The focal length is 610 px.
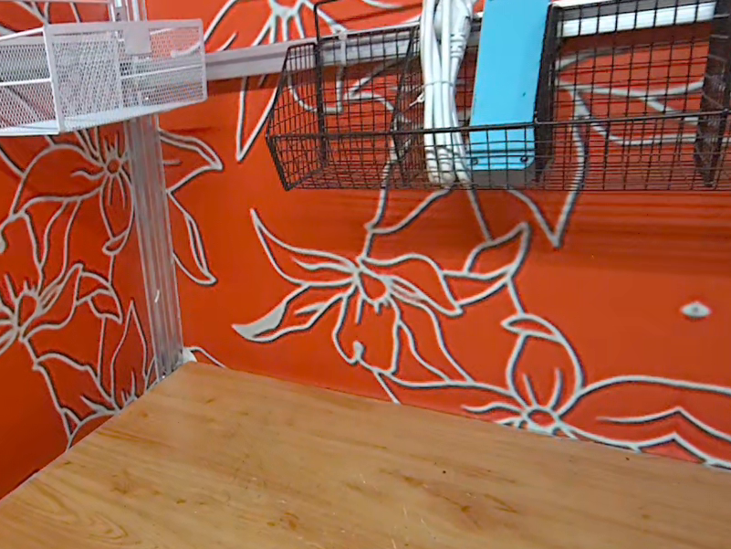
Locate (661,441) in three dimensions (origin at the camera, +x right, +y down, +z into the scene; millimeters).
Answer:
(283, 163, 736)

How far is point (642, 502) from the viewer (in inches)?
24.90

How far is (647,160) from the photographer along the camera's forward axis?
657 mm

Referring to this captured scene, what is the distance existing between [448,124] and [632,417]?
36.7cm

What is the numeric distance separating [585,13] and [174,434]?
0.56m

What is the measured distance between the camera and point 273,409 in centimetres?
76.2

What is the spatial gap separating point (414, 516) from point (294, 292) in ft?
1.08

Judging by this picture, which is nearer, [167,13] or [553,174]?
[553,174]

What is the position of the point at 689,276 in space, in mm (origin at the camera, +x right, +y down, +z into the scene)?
(283, 5, 688)

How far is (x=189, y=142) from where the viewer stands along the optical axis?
815 millimetres

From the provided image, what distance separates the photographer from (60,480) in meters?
0.61

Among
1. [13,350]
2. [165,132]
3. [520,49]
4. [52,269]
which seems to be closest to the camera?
[520,49]

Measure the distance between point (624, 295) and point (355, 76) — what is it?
0.34 m

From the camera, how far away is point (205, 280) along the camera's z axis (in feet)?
2.86

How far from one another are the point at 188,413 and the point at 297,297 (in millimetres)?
205

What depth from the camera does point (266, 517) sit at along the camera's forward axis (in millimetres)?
575

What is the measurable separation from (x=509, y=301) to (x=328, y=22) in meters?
0.35

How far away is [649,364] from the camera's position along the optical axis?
0.72m

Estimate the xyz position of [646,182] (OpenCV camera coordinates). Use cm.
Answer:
(24.5, -7.8, 68.4)

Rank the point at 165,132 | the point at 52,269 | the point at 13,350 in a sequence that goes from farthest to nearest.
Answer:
the point at 165,132 > the point at 52,269 > the point at 13,350

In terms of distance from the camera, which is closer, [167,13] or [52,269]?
[52,269]

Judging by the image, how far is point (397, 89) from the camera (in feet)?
2.27

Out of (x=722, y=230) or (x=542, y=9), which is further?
(x=722, y=230)
